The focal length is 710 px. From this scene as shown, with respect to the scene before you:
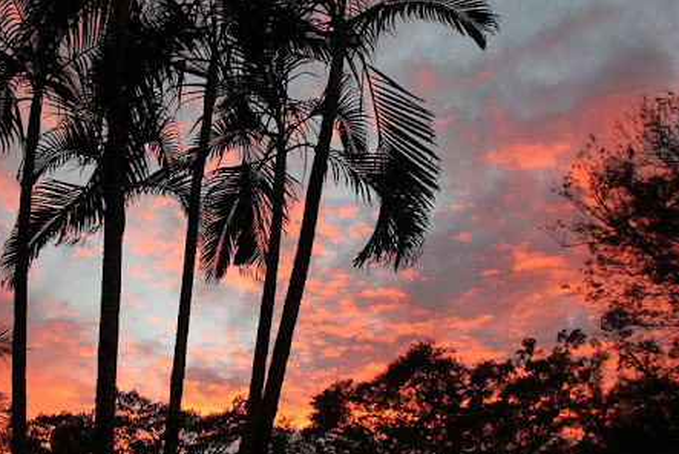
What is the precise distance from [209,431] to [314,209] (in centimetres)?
737

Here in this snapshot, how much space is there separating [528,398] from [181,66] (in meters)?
19.7

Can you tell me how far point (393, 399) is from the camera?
82.3ft

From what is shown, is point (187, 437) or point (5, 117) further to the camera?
point (187, 437)

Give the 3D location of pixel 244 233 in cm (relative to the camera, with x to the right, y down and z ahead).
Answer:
(-154, 11, 1150)

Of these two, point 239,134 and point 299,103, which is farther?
point 239,134

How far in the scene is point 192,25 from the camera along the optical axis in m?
8.17

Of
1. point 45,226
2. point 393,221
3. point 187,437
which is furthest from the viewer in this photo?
point 187,437

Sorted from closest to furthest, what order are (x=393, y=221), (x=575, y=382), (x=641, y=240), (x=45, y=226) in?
(x=393, y=221) → (x=45, y=226) → (x=641, y=240) → (x=575, y=382)

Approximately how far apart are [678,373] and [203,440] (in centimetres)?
1177

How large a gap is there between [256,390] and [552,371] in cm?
1804

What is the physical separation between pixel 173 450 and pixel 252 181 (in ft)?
13.1

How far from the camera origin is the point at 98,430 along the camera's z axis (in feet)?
23.0

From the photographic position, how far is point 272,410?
23.8 ft

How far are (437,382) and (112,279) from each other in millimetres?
18867

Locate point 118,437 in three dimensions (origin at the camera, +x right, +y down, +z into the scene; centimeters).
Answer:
(-482, 459, 1556)

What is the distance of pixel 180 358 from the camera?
32.4 feet

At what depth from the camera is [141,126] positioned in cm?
748

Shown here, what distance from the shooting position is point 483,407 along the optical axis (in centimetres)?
2455

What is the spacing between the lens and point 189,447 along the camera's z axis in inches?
507

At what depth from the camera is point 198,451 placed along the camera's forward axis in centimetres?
1287

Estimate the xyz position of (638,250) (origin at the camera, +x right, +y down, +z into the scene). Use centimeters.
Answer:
(779, 61, 1871)

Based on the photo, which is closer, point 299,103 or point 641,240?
point 299,103
